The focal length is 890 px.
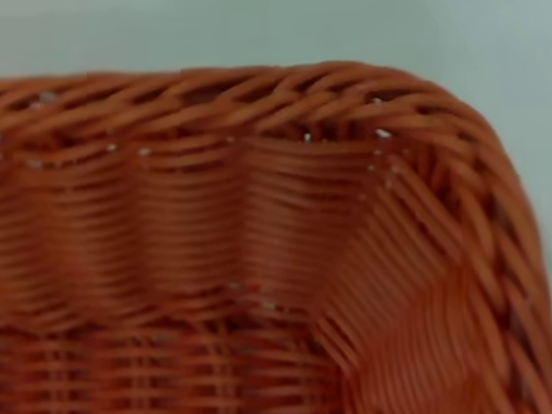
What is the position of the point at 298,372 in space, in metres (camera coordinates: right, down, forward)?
(0.006, 0.043, 0.237)

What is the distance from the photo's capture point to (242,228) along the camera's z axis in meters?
0.213

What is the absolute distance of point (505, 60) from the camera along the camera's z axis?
0.898 feet

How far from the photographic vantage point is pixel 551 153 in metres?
0.269

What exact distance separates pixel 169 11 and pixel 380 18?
6.5 centimetres

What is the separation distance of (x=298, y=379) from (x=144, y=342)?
0.042 meters

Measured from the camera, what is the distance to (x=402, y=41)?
0.272m

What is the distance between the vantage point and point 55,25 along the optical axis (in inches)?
10.54

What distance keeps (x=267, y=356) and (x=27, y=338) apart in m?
0.064

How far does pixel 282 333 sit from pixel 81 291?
0.054 meters

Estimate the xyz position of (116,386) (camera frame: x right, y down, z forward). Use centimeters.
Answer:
(-4.2, 4.7, 23.7)

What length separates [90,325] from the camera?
0.239 metres

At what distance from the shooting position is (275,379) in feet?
0.780

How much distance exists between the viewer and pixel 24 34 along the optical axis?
0.267 m

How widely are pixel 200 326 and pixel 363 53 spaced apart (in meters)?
0.097

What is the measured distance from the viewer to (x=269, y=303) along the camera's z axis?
234 mm

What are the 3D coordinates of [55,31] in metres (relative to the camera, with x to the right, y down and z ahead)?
(-0.067, -0.053, 0.267)
